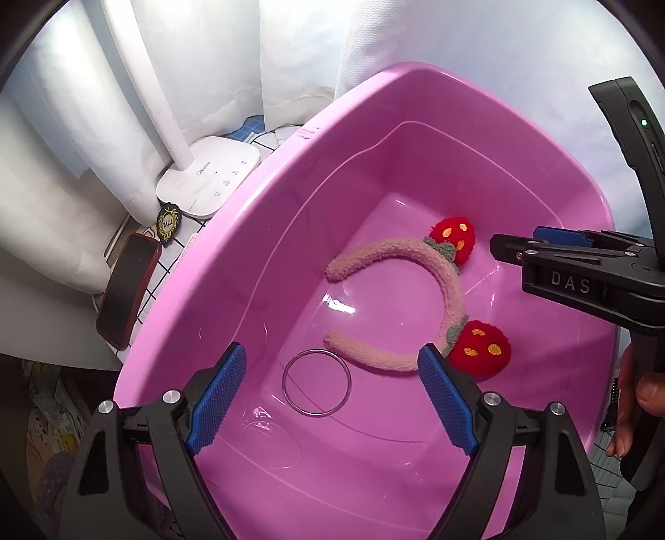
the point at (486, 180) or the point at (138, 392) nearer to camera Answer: the point at (138, 392)
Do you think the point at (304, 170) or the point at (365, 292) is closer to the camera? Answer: the point at (304, 170)
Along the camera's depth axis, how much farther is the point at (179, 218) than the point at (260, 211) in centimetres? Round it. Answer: approximately 18 cm
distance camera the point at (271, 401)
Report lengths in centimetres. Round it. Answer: approximately 24 cm
